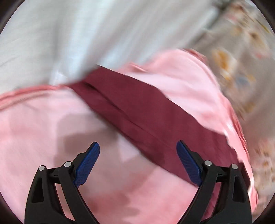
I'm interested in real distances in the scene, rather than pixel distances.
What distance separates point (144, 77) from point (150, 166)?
196 mm

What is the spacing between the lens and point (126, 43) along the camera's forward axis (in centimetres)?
20.7

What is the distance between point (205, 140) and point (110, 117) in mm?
232

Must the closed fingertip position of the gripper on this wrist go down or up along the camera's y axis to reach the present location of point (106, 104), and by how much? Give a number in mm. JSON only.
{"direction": "up", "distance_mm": 45}

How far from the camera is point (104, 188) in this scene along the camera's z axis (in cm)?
10.6

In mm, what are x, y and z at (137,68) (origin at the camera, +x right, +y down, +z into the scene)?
(-1, -118, 275)

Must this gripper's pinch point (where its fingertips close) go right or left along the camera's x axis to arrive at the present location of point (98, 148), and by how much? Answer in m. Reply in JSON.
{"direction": "left", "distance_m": 0.043}

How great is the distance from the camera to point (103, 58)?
206 mm

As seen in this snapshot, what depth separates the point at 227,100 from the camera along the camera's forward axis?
399mm

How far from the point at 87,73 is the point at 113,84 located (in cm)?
7.7

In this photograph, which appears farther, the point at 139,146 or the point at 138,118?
the point at 138,118

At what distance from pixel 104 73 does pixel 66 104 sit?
0.325 ft

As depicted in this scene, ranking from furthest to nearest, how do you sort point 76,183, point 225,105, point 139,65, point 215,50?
point 225,105 > point 215,50 > point 139,65 > point 76,183

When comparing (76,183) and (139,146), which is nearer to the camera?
(76,183)

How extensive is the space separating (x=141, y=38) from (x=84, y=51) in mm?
139

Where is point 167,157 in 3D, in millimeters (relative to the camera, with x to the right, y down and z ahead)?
(52, 78, 163)

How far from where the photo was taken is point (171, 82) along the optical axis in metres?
0.266

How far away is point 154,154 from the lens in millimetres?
156

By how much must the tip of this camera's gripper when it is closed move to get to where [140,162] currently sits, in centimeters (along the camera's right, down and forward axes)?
(0.4, 4.2, 1.8)

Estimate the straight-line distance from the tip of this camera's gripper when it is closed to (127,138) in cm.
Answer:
3.1

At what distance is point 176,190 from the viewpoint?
139 mm

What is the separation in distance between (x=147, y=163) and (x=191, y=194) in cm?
12.4

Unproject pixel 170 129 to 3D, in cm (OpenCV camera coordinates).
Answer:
(6.3, 3.4, 19.6)

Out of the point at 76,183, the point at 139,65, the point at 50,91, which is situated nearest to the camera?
the point at 76,183

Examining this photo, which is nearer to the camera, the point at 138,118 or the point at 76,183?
the point at 76,183

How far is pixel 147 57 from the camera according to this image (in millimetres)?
282

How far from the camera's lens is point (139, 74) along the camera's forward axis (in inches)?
10.03
